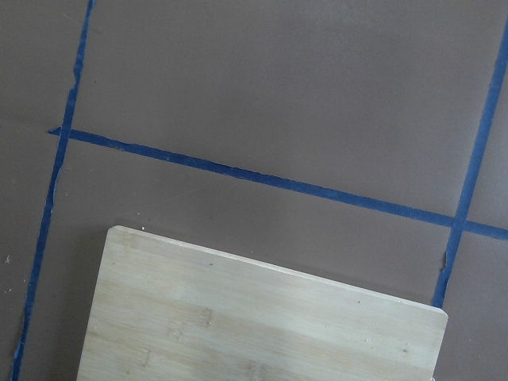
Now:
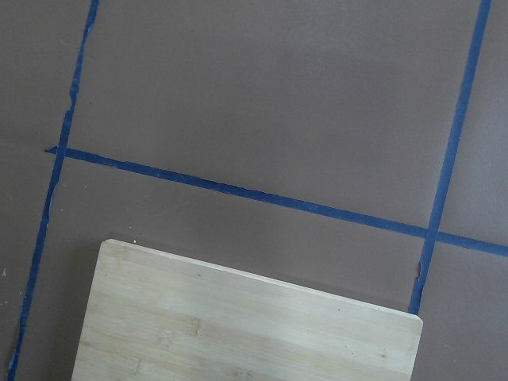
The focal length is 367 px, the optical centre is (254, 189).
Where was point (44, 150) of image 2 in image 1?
[47, 131]
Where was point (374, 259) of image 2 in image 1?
[396, 250]
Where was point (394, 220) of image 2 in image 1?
[418, 208]
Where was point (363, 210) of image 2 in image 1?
[386, 197]
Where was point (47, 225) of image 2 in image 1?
[51, 211]
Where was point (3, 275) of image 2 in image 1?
[7, 261]
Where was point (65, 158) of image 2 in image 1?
[69, 140]
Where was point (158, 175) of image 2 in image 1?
[167, 158]
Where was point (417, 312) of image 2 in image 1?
[441, 305]
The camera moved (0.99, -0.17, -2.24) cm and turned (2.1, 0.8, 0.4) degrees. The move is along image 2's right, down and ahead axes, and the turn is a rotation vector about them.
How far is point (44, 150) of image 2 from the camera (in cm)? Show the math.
Same point in image 1: (47, 131)
Lens distortion: small
With the camera's turn undone = (47, 131) rotated by (-2.1, -0.8, -0.4) degrees = (41, 146)
Shift in y = 146 - 150 = -4 px, too small to triangulate
Depth by eye ≈ 40.4 cm
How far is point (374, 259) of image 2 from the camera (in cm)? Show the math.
Same point in image 1: (396, 250)
Lens distortion: small
With the camera's turn undone = (396, 250) rotated by (-2.1, -0.8, -0.4) degrees = (392, 263)
Shift in x = 392 - 374 = 18 px
Pixels from centre = 392 - 254 = 138 px
Depth = (focal length · move right - pixels from centre · move ahead) / shift = (367 · 0.99 - 138 · (-2.24)) / 18 = (363.33 - (-309.12)) / 18 = 672.45 / 18 = 37.4 cm
